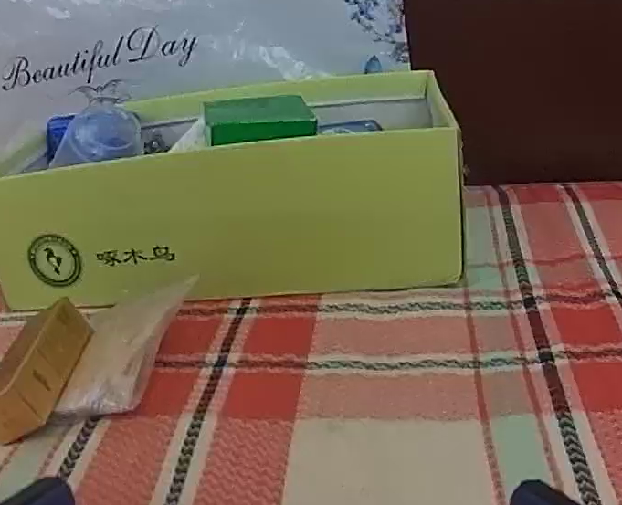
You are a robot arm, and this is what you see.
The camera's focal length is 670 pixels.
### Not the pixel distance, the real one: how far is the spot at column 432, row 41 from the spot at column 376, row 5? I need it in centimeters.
around 4.9 centimetres

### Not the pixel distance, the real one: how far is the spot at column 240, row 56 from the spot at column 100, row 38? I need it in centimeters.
around 11.4 centimetres

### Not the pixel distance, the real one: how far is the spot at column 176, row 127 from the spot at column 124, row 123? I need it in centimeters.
around 5.1 centimetres

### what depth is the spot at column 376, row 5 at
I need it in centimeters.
around 47.9 centimetres

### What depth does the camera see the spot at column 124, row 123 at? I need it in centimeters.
around 45.5 centimetres

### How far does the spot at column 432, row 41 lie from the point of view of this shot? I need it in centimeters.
around 48.5 centimetres

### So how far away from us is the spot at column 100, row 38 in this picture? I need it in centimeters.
around 50.2 centimetres

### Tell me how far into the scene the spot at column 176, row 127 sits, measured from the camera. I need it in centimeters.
around 49.8 centimetres

